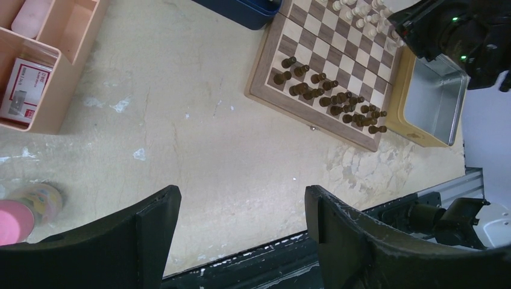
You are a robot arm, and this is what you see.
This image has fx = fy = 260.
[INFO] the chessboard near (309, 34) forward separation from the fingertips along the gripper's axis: 35.7 cm
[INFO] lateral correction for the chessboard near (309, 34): right
